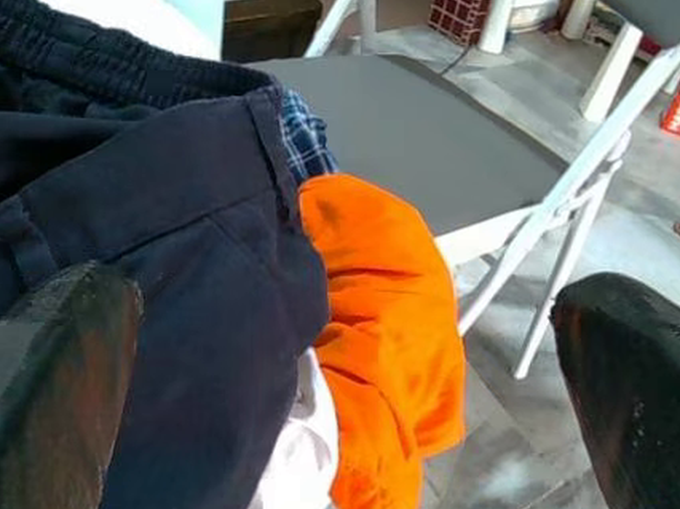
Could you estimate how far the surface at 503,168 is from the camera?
~0.759 meters
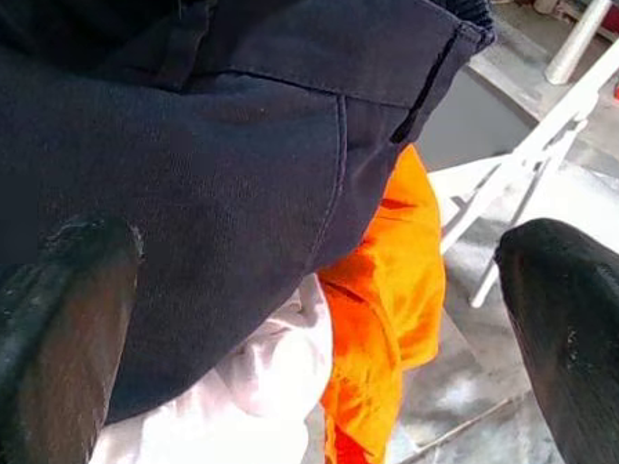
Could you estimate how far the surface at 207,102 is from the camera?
~0.151 meters
